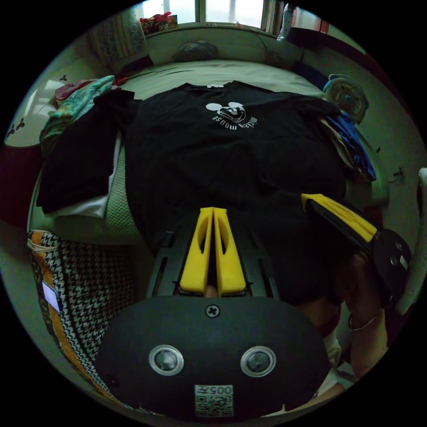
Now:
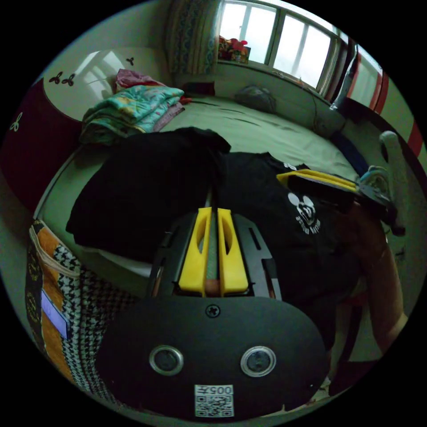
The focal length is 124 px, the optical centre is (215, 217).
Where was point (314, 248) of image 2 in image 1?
[246, 140]
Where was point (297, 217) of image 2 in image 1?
[215, 117]
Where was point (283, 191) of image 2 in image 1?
[199, 104]
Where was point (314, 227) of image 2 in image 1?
[246, 123]
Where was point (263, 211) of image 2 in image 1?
[170, 124]
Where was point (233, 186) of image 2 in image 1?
[142, 119]
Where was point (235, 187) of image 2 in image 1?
[144, 118]
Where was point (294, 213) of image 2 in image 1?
[210, 115]
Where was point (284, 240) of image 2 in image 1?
[195, 139]
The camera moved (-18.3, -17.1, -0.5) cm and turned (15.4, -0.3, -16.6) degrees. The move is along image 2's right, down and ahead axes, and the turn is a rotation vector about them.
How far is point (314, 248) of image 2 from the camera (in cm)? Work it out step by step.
In image 1: (246, 140)
Lens distortion: too large to triangulate
Depth ≈ 29.4 cm
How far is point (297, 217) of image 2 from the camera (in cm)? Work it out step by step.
In image 1: (215, 117)
Lens distortion: too large to triangulate
Depth ≈ 32.8 cm
